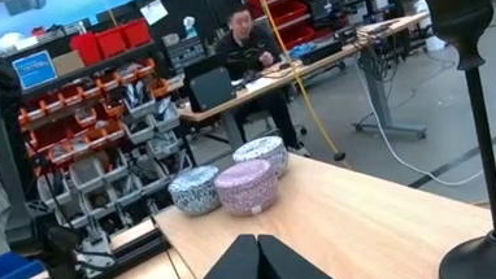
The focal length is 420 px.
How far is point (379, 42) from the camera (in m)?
2.88
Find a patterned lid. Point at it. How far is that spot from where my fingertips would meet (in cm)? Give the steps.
Where the fingertips would meet: pixel (252, 248), depth ~ 10.9 cm
Patterned lid: pixel (246, 174), depth ~ 42.3 cm
Forward = object depth - fingertip depth = 42.3 - 10.9 = 31.4 cm
Right of the fingertips ~ 2.4 cm
Down from the fingertips ~ -2.1 cm
Total distance = sqrt(forward**2 + right**2 + down**2) = sqrt(31.4**2 + 2.4**2 + (-2.1)**2) = 31.6 cm
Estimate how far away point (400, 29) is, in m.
2.71
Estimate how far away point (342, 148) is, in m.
3.17
